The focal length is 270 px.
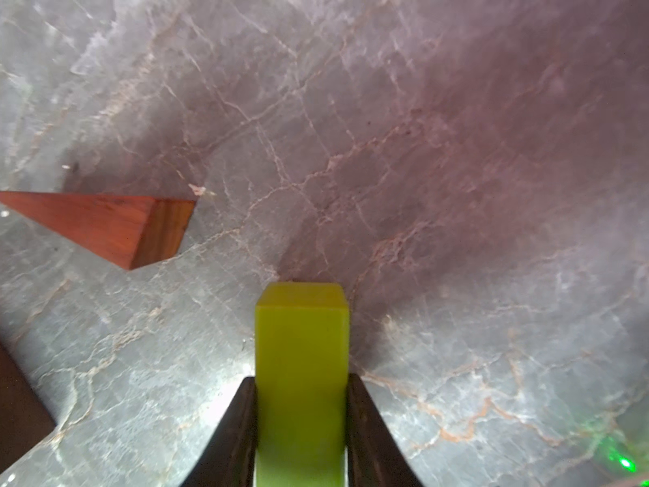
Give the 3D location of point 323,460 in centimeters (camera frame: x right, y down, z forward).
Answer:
(-0.1, 6.2, 8.6)

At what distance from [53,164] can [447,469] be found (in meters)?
0.218

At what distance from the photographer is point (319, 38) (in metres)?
0.109

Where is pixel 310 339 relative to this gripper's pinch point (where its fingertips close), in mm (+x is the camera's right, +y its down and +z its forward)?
(5, -21, -11)

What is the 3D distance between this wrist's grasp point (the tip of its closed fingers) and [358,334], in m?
0.037

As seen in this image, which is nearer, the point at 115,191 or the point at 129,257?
the point at 129,257

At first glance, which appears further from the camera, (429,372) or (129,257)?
(429,372)

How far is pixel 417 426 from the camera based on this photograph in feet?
0.412

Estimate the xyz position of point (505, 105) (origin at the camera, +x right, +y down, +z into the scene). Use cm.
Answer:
(7.0, -5.0, 11.4)

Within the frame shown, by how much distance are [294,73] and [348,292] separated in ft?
0.289

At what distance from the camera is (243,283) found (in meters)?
0.118

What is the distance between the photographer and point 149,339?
12.0 cm

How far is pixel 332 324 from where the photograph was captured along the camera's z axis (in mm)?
85

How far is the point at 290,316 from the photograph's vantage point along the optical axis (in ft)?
0.277

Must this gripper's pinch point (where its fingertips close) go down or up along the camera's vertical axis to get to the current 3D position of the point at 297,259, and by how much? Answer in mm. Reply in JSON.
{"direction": "up", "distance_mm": 42}

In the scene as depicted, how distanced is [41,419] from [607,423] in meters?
0.252

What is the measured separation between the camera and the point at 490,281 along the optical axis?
120 mm

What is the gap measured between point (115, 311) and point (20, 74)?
0.108 meters

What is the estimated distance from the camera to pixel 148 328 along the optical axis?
4.69 inches

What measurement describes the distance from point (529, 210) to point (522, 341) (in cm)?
5.1

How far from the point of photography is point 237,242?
116 mm

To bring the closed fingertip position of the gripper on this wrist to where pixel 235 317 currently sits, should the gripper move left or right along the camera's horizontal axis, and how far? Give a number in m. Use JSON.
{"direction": "left", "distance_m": 0.031}

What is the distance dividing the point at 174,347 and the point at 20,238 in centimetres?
8.8

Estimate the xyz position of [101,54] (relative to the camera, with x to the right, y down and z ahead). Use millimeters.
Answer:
(-97, -77, 107)

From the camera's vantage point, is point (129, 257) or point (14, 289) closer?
point (129, 257)
